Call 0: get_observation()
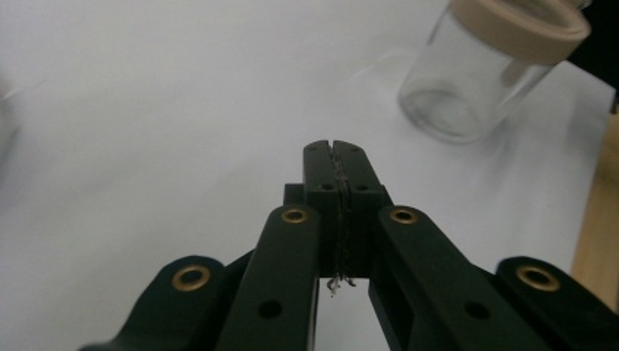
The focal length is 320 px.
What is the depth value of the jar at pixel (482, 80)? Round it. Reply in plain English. From the viewpoint of this photo, the jar at pixel (482, 80) is 8 in away.
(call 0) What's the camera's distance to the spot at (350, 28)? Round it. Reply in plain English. From the lens, the spot at (350, 28) is about 12 in away.
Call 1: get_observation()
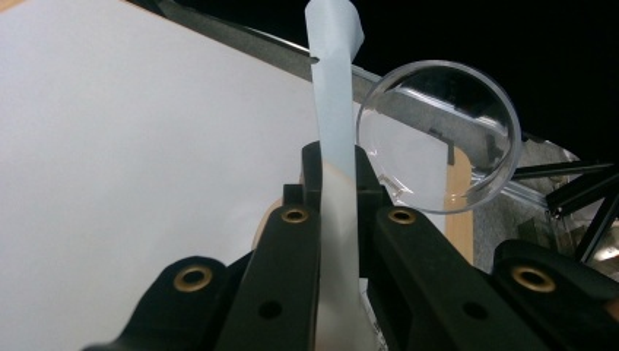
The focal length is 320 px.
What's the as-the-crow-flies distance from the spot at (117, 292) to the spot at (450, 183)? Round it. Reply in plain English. The spot at (450, 183) lies at a distance from the spot at (117, 292) of about 14 in.
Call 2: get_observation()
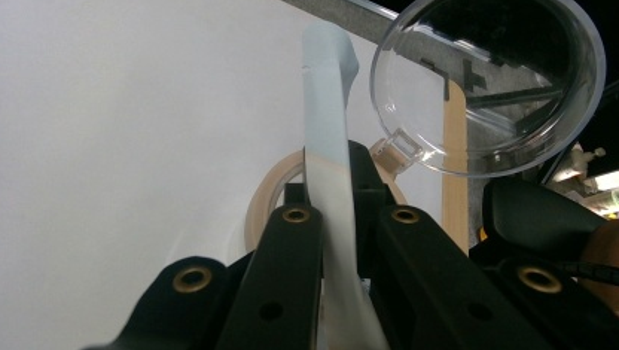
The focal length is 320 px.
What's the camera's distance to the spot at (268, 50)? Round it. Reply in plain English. From the viewpoint of this photo, the spot at (268, 50) is 12 in away.
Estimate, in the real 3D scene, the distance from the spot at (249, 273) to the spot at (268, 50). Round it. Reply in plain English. The Euclidean distance from the spot at (249, 273) to the spot at (268, 50) measures 11 in.
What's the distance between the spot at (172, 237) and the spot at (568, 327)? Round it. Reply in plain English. The actual distance between the spot at (172, 237) and the spot at (568, 327) is close to 8 in.
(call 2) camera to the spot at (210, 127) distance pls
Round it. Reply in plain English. From the look of it, the spot at (210, 127) is 10 in from the camera.
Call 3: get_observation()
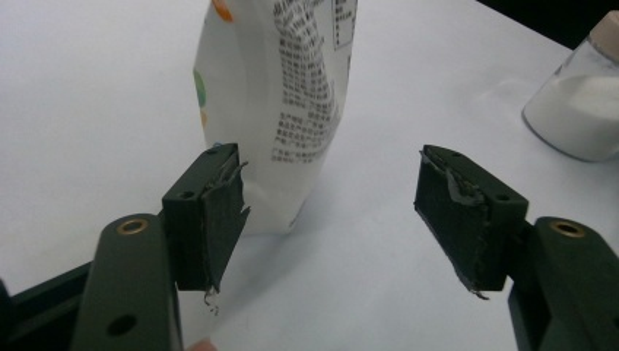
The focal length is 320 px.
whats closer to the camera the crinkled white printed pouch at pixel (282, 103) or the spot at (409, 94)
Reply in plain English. Comparing the crinkled white printed pouch at pixel (282, 103) with the spot at (409, 94), the nearer to the camera is the crinkled white printed pouch at pixel (282, 103).
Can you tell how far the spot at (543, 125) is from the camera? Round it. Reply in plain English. The distance from the camera to the spot at (543, 125) comes out to 11 in.
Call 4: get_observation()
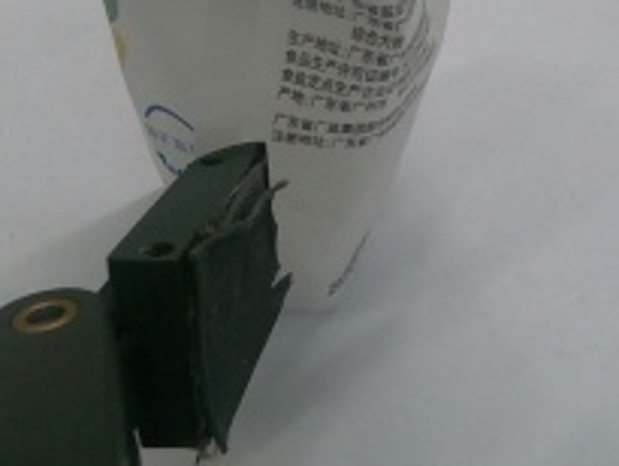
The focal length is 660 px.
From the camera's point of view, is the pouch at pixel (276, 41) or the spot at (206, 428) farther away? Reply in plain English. Between the spot at (206, 428) and the pouch at pixel (276, 41), the more distant from the lens is the pouch at pixel (276, 41).
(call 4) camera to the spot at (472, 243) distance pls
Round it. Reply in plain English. The spot at (472, 243) has a depth from the camera of 7 in.
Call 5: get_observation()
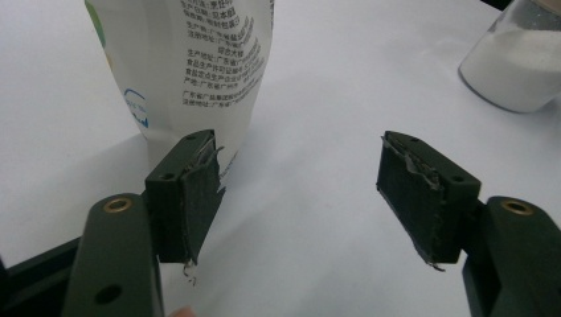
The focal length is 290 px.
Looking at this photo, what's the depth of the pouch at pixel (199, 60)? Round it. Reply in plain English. From the viewpoint of this photo, the pouch at pixel (199, 60) is 4 in away.
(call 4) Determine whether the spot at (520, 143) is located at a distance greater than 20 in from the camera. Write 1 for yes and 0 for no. 0
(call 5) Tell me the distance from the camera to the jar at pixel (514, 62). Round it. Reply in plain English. The jar at pixel (514, 62) has a depth from the camera of 9 in.
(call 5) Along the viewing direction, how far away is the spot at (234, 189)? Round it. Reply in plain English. The estimated depth of the spot at (234, 189) from the camera is 6 in.
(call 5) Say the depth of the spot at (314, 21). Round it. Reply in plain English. The spot at (314, 21) appears at a camera distance of 11 in.
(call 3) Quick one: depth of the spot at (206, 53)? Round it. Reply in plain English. The spot at (206, 53) has a depth from the camera of 4 in.
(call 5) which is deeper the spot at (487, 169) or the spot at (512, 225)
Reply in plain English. For the spot at (487, 169) versus the spot at (512, 225), the deeper object is the spot at (487, 169).
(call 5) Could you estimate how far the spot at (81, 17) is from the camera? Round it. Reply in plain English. Seen from the camera, the spot at (81, 17) lies at a depth of 8 in.
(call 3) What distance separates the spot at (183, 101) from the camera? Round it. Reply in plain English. From where the picture was taken, the spot at (183, 101) is about 8 in away.
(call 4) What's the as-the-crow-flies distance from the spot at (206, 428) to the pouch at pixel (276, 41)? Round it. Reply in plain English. In the real scene, the spot at (206, 428) and the pouch at pixel (276, 41) are separated by 2 in, point to point.
